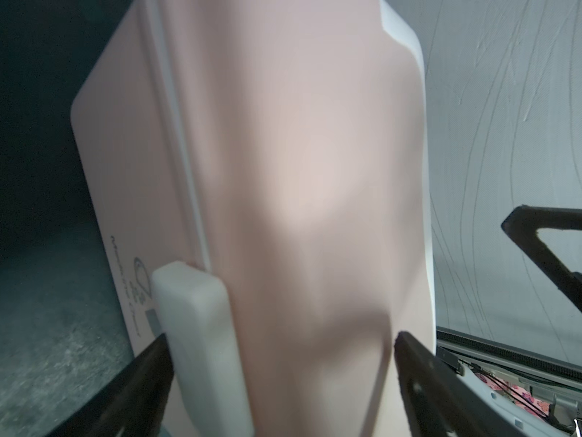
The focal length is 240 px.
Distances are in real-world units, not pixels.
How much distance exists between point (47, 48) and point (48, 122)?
1.49 inches

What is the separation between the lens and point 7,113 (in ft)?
0.380

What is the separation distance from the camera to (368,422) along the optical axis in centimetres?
9.2

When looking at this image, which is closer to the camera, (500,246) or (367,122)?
(367,122)

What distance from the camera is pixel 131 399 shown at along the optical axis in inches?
2.71

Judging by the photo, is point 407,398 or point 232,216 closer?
point 232,216

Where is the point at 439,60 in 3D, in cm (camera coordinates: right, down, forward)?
(23.8, -23.7, 39.3)

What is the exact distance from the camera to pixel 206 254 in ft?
0.222

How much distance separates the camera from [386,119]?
9.1 cm

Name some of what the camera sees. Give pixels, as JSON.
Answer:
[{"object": "white clasp", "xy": [195, 341]}]

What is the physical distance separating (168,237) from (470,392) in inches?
3.86

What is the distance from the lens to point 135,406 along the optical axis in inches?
2.82

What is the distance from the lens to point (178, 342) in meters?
0.074

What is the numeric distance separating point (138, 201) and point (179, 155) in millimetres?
42

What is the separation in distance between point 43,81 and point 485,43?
1.652 ft

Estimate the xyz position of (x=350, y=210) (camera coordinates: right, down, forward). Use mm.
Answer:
(19, -3, 78)

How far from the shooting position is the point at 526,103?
1.173 ft

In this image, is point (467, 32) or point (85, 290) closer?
point (85, 290)
